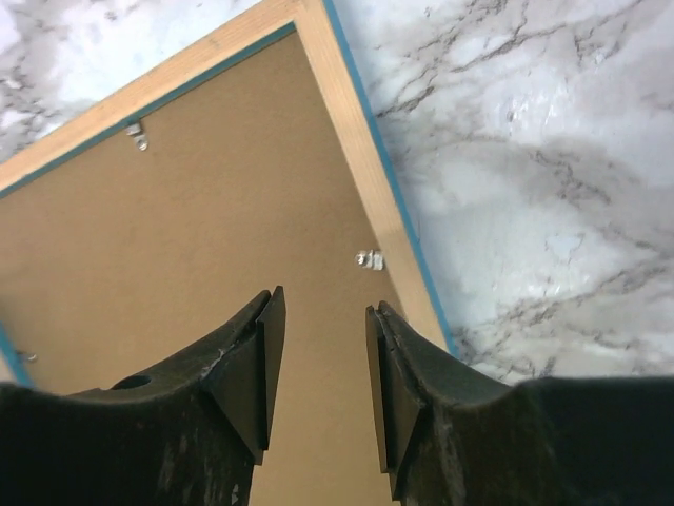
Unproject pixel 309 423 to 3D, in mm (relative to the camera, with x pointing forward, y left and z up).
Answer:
(261, 20, -106)

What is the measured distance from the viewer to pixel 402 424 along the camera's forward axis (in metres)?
0.079

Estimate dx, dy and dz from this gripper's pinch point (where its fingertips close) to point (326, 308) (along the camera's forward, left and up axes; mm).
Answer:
(82, 2, -10)

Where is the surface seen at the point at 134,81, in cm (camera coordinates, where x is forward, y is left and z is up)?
(21.5, 10.9, 9.2)

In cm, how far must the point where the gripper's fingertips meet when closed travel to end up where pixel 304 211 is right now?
8.2

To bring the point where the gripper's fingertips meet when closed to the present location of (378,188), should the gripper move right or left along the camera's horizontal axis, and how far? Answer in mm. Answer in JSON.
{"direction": "right", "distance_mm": 24}

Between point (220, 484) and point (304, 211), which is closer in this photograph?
point (220, 484)

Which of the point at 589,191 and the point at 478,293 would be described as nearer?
the point at 589,191

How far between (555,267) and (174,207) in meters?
0.208

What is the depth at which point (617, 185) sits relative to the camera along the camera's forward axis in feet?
0.596

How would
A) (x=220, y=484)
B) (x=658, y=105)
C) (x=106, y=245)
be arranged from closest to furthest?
(x=220, y=484), (x=658, y=105), (x=106, y=245)

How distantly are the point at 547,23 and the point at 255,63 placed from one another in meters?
0.133

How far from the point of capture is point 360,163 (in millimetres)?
193

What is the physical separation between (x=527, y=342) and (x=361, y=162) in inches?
4.92

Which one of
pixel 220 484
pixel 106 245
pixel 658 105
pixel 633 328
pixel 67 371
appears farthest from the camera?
pixel 67 371

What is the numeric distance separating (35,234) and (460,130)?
0.282 meters

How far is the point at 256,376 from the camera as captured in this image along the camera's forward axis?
0.397ft

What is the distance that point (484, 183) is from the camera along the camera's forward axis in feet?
0.649

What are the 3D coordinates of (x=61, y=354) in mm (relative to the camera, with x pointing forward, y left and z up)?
(304, 208, -73)

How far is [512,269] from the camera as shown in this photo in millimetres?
204

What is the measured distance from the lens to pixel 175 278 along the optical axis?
25.4 cm

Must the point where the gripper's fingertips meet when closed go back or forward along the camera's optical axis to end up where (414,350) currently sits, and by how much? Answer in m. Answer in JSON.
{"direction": "back", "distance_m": 0.054}

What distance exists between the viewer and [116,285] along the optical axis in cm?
26.9

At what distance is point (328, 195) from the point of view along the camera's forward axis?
0.211 metres

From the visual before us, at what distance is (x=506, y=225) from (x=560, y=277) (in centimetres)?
3.7

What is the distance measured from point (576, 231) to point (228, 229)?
179mm
